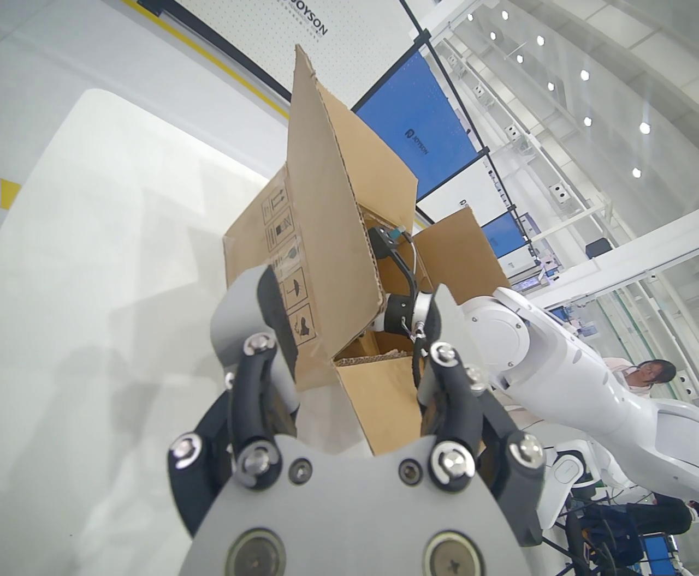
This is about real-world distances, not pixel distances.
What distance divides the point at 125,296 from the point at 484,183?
3682mm

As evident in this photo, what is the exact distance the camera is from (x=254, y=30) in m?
1.67

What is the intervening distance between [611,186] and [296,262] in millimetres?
7101

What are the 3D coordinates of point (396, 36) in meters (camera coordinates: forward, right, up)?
(1.817, 0.291, 1.852)

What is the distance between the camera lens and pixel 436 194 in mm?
3243

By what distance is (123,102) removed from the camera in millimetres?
346

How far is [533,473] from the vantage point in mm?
62

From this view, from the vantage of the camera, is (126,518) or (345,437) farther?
(345,437)

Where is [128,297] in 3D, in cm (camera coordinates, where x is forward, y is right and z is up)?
(26.2, -23.8, -0.9)

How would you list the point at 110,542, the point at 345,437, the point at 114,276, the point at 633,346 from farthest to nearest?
the point at 633,346
the point at 345,437
the point at 114,276
the point at 110,542

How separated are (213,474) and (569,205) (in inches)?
278.17

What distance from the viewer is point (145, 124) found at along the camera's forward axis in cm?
36.1

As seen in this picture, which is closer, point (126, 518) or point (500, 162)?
point (126, 518)

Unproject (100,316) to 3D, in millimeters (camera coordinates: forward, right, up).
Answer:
(238, -246, -27)

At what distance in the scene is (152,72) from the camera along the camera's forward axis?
4.104ft

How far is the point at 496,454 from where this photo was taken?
0.224 feet

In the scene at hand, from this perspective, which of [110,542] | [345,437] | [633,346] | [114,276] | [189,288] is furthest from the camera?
[633,346]

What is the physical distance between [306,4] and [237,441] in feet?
8.10

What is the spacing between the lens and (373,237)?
32.0cm

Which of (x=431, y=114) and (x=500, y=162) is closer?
(x=431, y=114)

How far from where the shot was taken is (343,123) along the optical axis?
1.131ft

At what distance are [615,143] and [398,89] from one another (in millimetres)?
5257

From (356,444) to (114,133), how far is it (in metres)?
0.55
